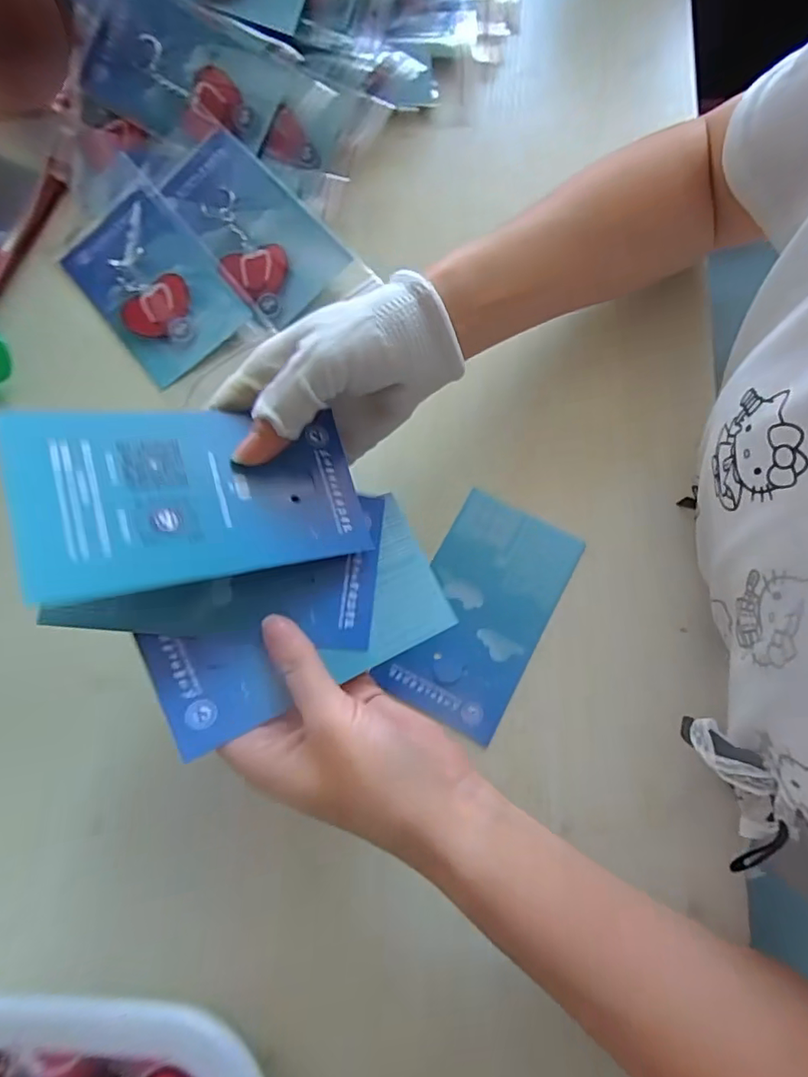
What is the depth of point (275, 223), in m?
0.370
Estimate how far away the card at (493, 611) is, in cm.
32.6
